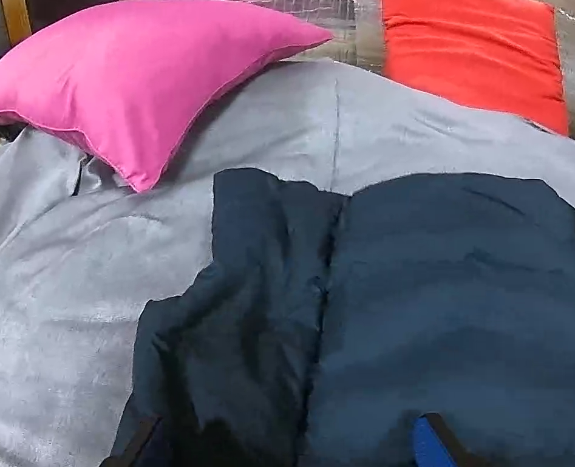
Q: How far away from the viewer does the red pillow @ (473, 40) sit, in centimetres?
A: 61.3
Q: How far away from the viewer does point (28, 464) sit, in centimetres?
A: 14.8
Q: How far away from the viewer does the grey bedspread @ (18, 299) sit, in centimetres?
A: 26.3
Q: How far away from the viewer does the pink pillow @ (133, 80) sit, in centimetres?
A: 31.9
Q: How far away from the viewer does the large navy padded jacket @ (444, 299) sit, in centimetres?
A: 15.0
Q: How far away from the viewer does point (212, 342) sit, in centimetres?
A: 14.5
